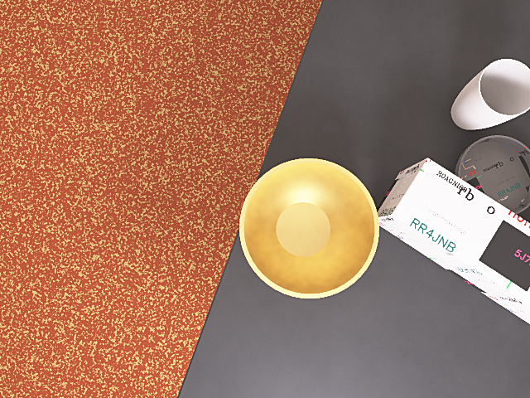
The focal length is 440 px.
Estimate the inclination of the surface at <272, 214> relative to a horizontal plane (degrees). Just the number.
40

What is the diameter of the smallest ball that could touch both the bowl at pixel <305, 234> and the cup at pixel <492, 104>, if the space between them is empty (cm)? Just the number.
14

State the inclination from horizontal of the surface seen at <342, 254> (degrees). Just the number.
51

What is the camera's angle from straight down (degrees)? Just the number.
6

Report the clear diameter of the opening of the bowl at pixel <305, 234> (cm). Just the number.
12

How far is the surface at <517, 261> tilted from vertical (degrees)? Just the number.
90

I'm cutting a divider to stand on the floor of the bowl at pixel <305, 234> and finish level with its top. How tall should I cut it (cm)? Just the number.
6

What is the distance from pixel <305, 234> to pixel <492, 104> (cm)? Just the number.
25

